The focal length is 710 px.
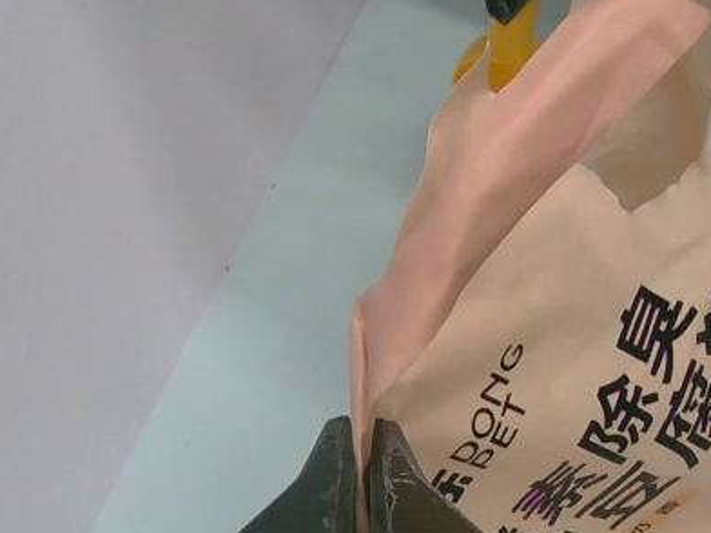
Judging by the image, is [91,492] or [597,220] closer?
[597,220]

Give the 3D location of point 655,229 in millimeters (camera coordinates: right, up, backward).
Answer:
(79, 10, -182)

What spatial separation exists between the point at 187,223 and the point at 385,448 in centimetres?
56.8

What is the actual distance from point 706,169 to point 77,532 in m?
0.677

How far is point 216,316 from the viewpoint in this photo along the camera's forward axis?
2.232ft

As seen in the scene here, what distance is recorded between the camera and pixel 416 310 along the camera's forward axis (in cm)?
15.4

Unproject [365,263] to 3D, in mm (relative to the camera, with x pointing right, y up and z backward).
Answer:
(12, 2, -572)

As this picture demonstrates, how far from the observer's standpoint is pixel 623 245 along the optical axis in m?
0.175

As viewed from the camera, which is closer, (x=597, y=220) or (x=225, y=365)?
(x=597, y=220)

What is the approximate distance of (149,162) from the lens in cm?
62.5

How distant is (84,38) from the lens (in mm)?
566

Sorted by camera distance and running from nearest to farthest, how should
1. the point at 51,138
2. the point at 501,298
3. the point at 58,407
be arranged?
1. the point at 501,298
2. the point at 51,138
3. the point at 58,407

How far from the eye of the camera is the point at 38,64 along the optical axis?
55.1cm

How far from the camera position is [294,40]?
0.678 m

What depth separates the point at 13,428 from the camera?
614mm

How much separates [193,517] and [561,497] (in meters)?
0.482

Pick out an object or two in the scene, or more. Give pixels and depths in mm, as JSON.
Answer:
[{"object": "bag", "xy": [639, 350], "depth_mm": 178}, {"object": "scoop", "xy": [508, 42], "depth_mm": 373}]

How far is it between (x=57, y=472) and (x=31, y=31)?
38.3 centimetres
